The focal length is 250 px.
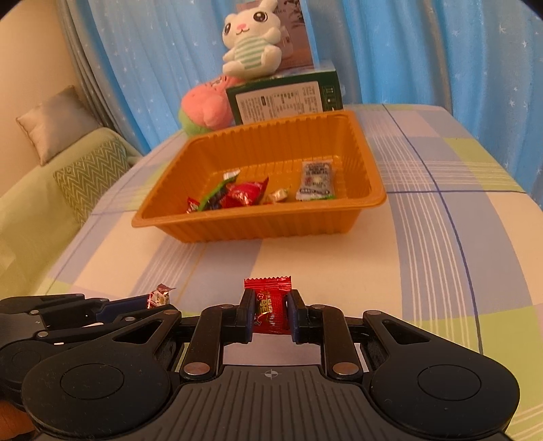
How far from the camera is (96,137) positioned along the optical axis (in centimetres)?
109.2

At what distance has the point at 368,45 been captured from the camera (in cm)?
53.0

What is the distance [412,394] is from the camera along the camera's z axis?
43 millimetres

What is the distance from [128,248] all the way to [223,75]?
0.459m

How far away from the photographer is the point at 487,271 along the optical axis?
7.07 inches

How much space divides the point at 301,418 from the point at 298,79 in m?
0.450

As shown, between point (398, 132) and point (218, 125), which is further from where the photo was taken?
point (218, 125)

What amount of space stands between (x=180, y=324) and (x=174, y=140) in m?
0.692

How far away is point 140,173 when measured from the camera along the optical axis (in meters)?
0.542

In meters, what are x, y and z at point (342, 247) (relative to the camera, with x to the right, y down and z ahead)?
(0.073, 0.013, 0.253)

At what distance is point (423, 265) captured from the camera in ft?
0.688

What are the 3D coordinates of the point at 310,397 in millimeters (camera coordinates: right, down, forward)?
(9, 36, 47)

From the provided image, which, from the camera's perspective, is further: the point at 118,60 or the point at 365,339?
the point at 118,60

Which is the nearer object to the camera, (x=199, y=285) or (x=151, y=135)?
(x=199, y=285)

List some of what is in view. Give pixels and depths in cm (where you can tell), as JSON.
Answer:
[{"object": "foil candy", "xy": [159, 297], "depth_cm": 18.8}, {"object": "red candy", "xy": [269, 307], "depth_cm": 13.5}, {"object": "orange tray", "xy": [257, 223]}, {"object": "white sachet", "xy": [315, 181], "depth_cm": 30.2}]

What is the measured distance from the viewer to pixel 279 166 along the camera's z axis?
1.262 ft

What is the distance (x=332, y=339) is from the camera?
2.81 inches

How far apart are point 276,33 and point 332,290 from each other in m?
0.442
